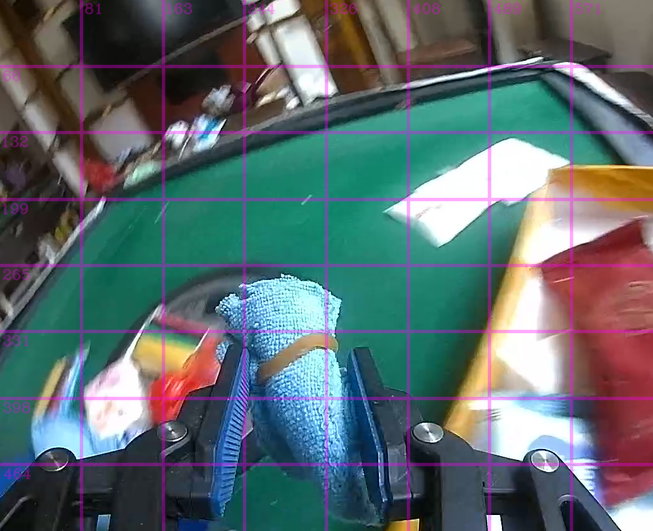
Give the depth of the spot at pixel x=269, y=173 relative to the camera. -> ~0.513 m
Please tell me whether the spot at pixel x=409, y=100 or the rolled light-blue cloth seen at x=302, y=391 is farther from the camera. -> the spot at pixel x=409, y=100
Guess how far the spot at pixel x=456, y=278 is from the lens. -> ~0.266 m
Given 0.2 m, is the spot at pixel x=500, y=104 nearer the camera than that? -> no
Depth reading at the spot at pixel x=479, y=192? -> ~0.319 m
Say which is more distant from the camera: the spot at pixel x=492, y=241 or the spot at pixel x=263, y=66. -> the spot at pixel x=263, y=66
